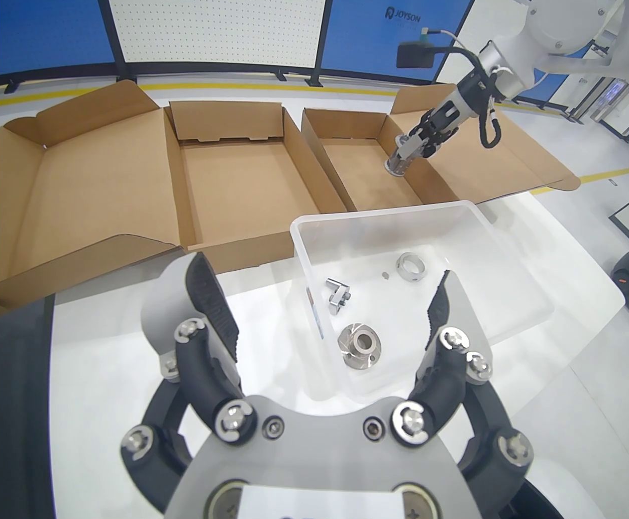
What is the depth value of the pegboard at x=215, y=25 in cm? Use a full sentence.
Answer:
The pegboard at x=215, y=25 sits 145.6 cm from the camera.
How much is the distance from the pegboard at x=215, y=25 to the flanged disc at x=359, y=346 in cm? Use a full sentence.
Answer:
The 3D distance between the pegboard at x=215, y=25 and the flanged disc at x=359, y=346 comes to 210.5 cm.
Where along the depth axis is pixel x=137, y=188, counting from the camera in cm? Use a full sentence.
Answer:
The estimated depth of pixel x=137, y=188 from the camera is 30.9 cm.
What's the camera's distance to the bracket at x=336, y=295 in cm? Use a full sentence.
Answer:
The camera is separated from the bracket at x=336, y=295 by 33.3 cm.
Between pixel x=381, y=231 and the bracket at x=336, y=295, what's the distance in cm? Use a full sentence.
Answer:
The 3D distance between pixel x=381, y=231 and the bracket at x=336, y=295 comes to 11.9 cm.
